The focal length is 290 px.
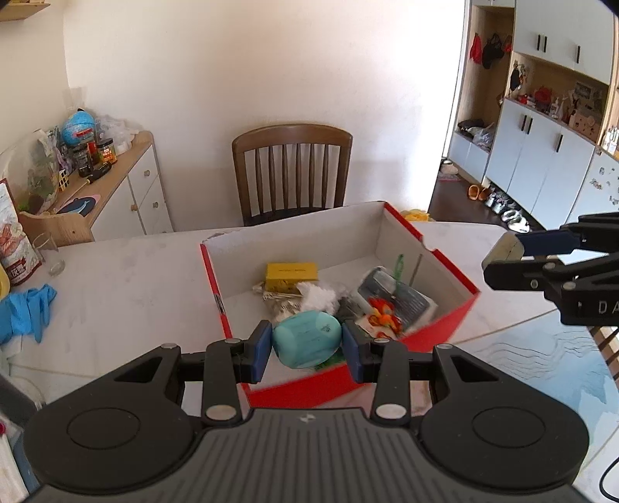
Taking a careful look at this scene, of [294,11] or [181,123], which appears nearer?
[294,11]

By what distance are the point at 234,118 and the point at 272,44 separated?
0.325m

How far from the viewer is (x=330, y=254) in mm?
456

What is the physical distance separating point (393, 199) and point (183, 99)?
41.48 inches

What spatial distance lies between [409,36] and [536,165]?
1.612 meters

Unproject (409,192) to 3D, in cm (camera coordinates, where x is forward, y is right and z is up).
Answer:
(136.1, 52.0, 32.6)

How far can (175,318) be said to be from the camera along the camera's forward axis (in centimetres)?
38.6

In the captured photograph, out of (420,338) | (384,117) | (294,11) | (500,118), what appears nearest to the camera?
(420,338)

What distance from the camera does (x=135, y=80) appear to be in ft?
2.587

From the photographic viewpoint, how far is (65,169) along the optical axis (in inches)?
26.15

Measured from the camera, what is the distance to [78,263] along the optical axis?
0.460m

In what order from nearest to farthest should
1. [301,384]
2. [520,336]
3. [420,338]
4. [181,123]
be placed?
[301,384] → [420,338] → [520,336] → [181,123]

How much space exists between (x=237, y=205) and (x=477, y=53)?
2.799m

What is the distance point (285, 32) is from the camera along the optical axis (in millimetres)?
798

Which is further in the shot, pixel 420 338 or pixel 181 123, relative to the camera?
pixel 181 123

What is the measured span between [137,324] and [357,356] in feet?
1.274

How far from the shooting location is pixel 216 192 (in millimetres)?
1178

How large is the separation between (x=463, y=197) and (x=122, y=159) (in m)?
2.573

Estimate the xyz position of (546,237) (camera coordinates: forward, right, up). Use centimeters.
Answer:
(15.4, 17.3, 1.4)

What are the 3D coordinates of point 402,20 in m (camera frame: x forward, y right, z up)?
(0.798, 0.375, 0.923)

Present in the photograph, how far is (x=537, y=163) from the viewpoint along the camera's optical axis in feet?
5.355

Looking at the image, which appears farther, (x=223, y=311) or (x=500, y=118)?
(x=500, y=118)

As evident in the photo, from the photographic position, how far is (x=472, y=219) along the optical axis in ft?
6.781
